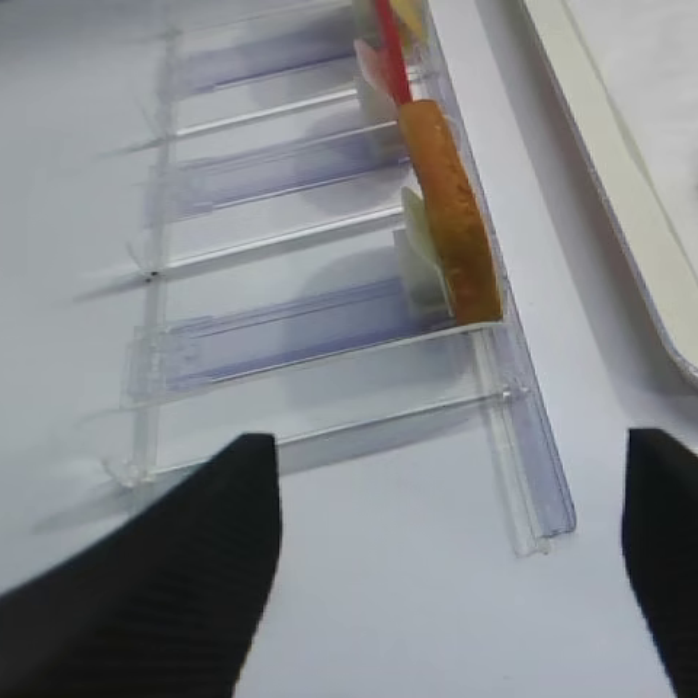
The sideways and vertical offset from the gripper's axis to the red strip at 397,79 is 2.3cm left and 5.0cm up.
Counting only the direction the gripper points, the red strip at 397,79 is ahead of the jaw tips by 26.4cm.
